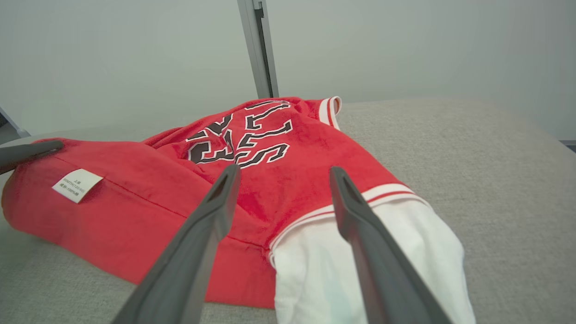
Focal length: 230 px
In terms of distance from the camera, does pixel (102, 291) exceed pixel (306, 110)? No.
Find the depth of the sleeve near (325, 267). From the lens, the sleeve near (325, 267) is about 0.132 m away.
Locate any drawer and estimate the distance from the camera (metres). I'd need a view that shows the drawer, and this one doesn't.
